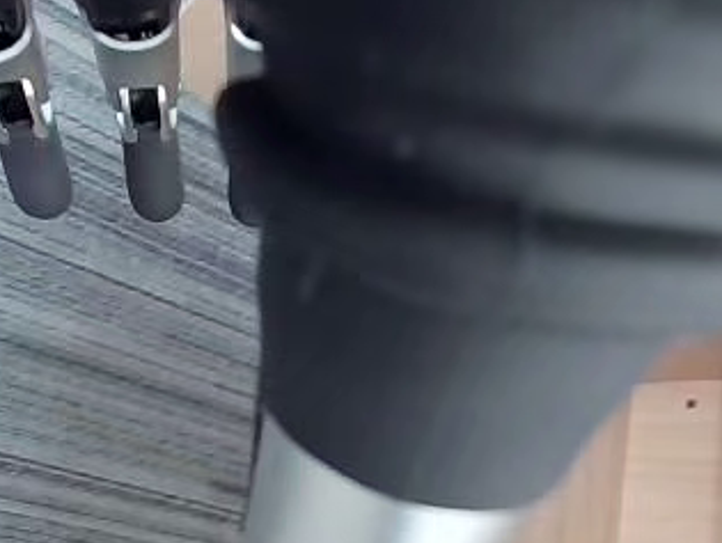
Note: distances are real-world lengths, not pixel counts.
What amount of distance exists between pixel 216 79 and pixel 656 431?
72.1cm

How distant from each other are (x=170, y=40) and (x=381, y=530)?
0.406 ft

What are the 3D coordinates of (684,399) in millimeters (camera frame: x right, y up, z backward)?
(403, -168, -968)

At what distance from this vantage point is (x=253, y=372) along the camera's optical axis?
0.717 metres

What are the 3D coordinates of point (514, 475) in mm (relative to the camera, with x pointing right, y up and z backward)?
(15, -20, -71)

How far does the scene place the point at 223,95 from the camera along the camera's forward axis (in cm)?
6.7

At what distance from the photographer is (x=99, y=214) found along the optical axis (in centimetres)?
63.4

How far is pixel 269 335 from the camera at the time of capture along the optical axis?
0.069m

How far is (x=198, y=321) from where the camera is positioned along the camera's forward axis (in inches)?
26.95

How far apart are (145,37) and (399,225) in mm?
117

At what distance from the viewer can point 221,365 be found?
69.3cm

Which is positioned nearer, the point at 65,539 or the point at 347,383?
the point at 347,383

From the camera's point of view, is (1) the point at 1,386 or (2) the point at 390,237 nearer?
(2) the point at 390,237

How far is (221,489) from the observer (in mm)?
667

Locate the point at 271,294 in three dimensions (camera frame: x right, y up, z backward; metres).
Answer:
(-0.009, -0.002, -0.067)

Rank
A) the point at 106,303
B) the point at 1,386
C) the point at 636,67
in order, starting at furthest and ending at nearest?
the point at 106,303 → the point at 1,386 → the point at 636,67

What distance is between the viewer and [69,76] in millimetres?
640

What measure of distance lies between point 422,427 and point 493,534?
20 millimetres

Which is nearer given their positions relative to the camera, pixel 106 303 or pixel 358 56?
pixel 358 56

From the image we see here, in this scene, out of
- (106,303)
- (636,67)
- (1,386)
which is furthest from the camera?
(106,303)

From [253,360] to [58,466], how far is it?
23.1 cm

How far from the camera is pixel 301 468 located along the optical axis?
7.3cm

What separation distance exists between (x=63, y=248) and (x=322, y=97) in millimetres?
609
